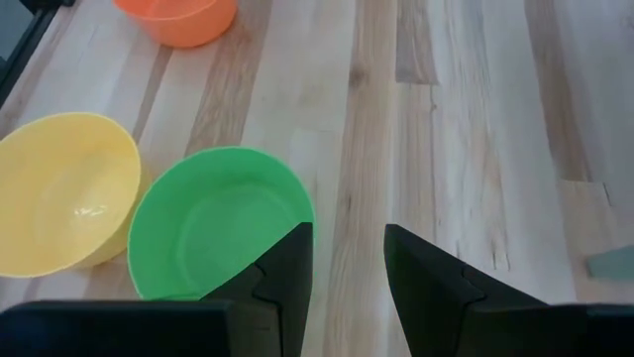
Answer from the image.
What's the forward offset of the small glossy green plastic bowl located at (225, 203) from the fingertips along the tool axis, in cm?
14 centimetres ahead.
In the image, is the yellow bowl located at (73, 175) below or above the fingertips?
The yellow bowl located at (73, 175) appears above the fingertips in the image.
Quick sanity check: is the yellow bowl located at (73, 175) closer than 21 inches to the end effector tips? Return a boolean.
true
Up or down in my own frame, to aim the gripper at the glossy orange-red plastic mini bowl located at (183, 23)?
It's up in the gripper's frame.
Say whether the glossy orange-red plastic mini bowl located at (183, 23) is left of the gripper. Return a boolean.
true
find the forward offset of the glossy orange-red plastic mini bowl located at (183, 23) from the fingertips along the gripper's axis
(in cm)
I'd say 22 centimetres.
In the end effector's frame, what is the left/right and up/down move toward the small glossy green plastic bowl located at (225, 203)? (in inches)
Go 3 inches to the left and 2 inches down.
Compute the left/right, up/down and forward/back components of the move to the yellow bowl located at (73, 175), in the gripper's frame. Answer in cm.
Measured from the fingertips in the gripper's frame, the yellow bowl located at (73, 175) lies 22 centimetres to the left, 3 centimetres down and 16 centimetres forward.
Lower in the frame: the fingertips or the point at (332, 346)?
The point at (332, 346) is lower in the frame.
